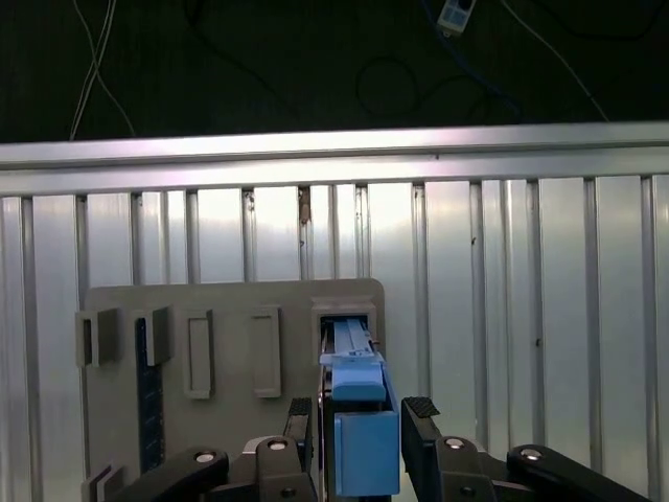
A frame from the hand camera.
the depth at the point at (343,342)? [millimetres] -> 184 mm.
Depth to the point at (165,52), please. [millimetres] -> 1151 mm.
Which one's further back, the point at (388,470) or the point at (480,334)? -> The point at (480,334).
